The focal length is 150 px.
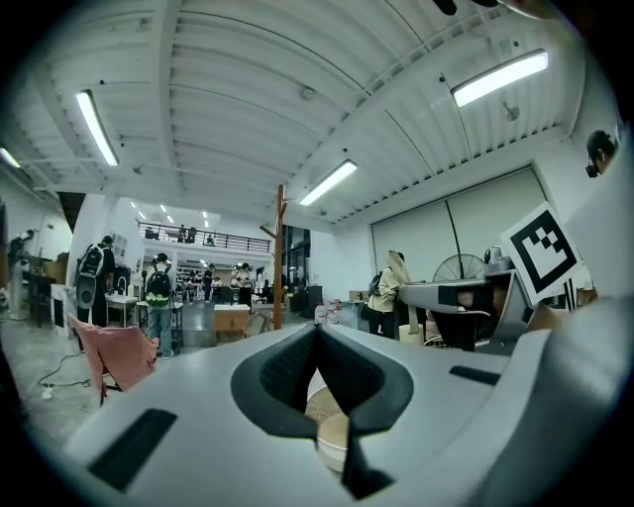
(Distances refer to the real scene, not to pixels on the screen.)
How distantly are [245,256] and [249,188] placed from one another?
4894 mm

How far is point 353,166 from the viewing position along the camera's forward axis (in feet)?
6.073

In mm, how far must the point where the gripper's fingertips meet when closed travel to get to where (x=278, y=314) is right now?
649

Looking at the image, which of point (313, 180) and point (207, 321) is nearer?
point (313, 180)

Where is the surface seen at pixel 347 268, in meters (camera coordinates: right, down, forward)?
(0.874, 0.473, 4.322)

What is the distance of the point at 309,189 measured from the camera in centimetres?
300.6

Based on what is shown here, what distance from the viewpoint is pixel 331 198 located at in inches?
134.02

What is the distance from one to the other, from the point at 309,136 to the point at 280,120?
444 millimetres

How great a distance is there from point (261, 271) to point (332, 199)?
6.235 m

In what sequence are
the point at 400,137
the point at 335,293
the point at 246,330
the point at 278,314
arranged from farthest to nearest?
the point at 335,293 → the point at 246,330 → the point at 400,137 → the point at 278,314

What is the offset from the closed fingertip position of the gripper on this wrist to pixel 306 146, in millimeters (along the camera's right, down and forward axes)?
(-165, -1618, 1808)

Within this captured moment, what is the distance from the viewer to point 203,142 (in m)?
1.542

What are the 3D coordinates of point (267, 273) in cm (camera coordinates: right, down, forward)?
(-268.7, 114.8, 788.4)

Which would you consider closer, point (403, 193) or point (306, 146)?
point (306, 146)

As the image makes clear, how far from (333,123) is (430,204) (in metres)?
2.652

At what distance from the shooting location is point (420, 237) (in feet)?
9.718

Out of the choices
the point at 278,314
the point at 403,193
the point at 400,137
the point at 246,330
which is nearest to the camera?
the point at 278,314

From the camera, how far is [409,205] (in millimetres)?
2964

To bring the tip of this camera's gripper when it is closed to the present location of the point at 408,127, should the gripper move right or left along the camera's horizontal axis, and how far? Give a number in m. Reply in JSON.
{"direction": "right", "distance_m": 1.242}

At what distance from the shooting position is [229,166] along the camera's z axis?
2.142 metres

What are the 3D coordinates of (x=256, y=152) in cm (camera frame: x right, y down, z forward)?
(-93.5, -152.7, 194.8)

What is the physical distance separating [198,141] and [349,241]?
4061mm

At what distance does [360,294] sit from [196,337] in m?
3.950

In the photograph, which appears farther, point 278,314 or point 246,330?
point 246,330

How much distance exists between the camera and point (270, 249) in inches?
294.74

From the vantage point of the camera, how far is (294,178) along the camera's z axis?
257.8cm

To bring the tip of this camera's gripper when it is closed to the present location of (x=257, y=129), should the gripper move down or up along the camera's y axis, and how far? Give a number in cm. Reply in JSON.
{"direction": "up", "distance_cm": 166.8}
